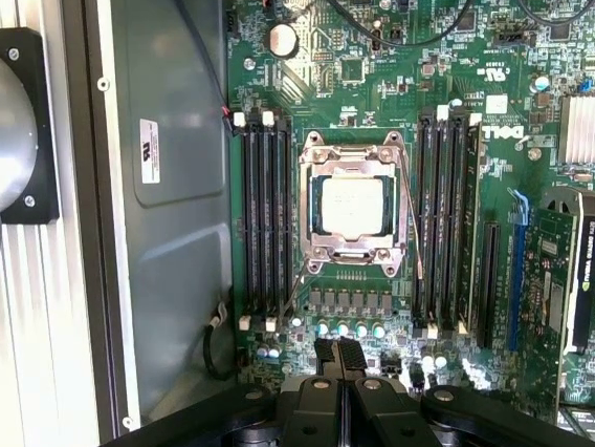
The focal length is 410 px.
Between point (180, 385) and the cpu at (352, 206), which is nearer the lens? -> Point (180, 385).
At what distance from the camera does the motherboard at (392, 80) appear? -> 28.1 centimetres.
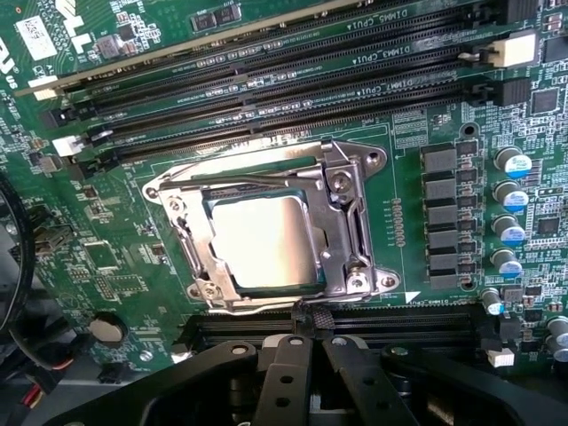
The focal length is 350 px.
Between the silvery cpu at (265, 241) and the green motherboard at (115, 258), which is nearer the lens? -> The silvery cpu.
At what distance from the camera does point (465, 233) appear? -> 13.5 centimetres.
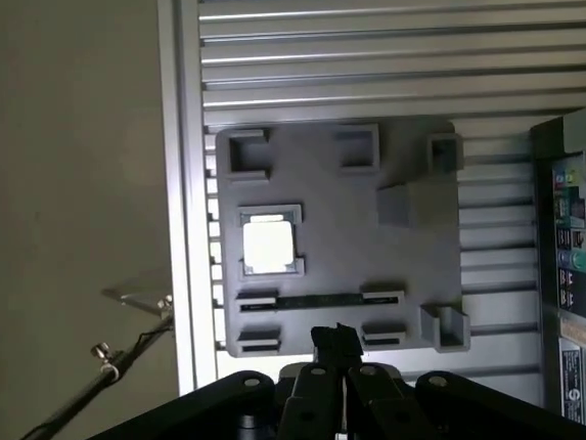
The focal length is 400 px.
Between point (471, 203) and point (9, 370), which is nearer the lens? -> Point (471, 203).
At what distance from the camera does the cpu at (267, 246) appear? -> 35.0 centimetres.
